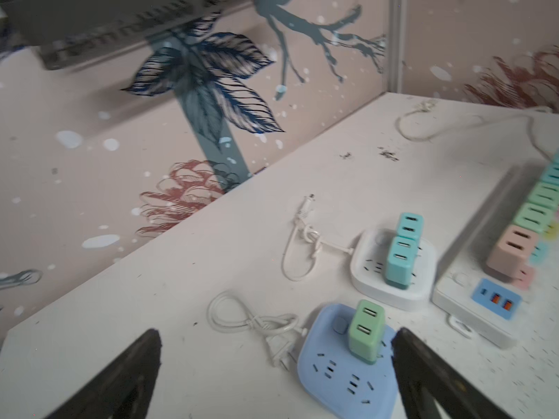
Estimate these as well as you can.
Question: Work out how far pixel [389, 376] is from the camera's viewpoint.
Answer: 23.8 centimeters

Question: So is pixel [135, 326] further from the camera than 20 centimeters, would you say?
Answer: Yes

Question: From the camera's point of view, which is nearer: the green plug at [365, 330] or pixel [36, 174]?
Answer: The green plug at [365, 330]

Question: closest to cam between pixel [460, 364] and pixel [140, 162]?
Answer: Pixel [460, 364]

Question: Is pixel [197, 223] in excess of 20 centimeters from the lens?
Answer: Yes

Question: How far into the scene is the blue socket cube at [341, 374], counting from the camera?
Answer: 24.9 centimeters

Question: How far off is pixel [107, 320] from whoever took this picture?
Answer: 41.0 centimeters

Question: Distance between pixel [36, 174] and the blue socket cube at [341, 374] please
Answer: 56.1 centimeters

